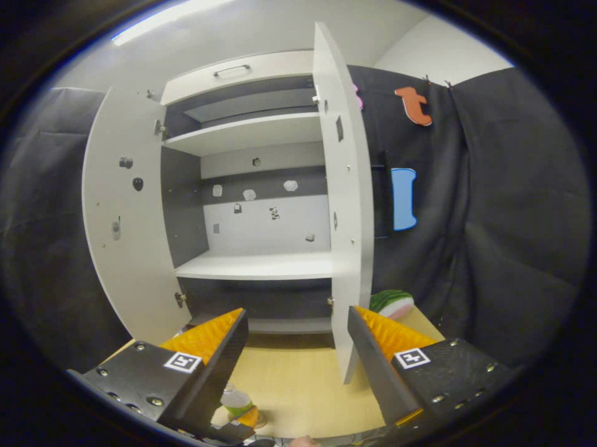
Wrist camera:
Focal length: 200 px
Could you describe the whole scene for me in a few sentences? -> Through a round fisheye view, a white cabinet stands with both doors open, showing mostly empty shelves and small grey patches on its back panel. Black fabric hangs on both sides, with a blue shape and an orange-red shape on the right. In front, two dark gripper fingers with orange pads and printed square markers reach in over a light wooden surface.
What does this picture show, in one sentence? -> A two-fingered gripper with orange pads points toward a white cabinet whose two doors stand open, with black cloth hanging around it.
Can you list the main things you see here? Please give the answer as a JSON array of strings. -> ["white cabinet with open doors", "gripper fingers with orange pads", "black-and-white square markers", "black curtain", "blue flat shape", "orange-red flat shape", "green and white striped object", "light wooden surface", "ceiling light"]
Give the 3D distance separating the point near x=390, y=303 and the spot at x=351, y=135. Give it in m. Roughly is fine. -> I get 0.72m.
